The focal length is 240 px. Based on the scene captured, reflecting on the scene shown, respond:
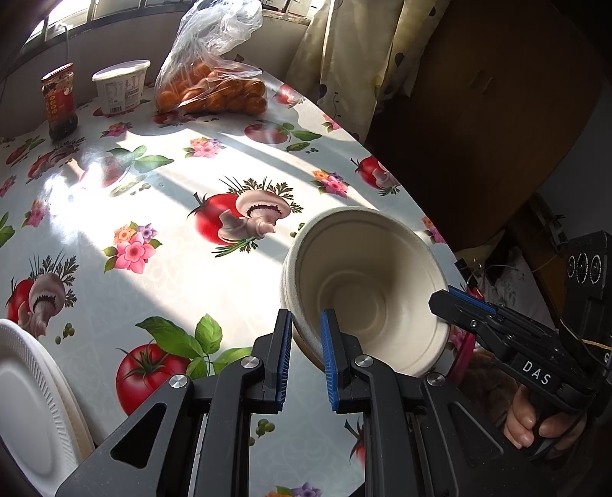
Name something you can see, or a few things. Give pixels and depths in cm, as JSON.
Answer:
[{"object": "off-white moulded-fibre bowl", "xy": [367, 291], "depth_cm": 19.0}, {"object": "tomato-and-mushroom printed oilcloth", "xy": [161, 214], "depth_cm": 19.5}]

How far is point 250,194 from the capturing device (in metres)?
0.24

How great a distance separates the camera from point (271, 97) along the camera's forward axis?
0.41 meters

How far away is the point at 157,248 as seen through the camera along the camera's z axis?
0.18 m

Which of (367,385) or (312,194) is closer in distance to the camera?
(367,385)

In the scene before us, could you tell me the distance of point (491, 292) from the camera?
79.7 cm

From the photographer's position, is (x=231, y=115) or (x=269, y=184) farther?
(x=231, y=115)

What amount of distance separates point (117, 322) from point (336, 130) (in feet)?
1.34

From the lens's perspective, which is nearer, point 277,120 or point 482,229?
point 277,120

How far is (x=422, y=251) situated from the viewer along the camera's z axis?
0.17m

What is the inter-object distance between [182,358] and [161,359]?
0.02 m

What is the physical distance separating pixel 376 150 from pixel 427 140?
248mm

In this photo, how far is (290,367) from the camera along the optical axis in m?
0.16

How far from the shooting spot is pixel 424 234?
0.31m

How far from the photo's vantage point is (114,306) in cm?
13.7

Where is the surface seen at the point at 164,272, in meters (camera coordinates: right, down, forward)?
(-0.114, 0.014, 0.168)

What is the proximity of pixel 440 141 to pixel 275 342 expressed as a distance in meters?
0.98

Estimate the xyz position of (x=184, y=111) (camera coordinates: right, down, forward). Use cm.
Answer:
(-20.8, -25.0, 31.1)
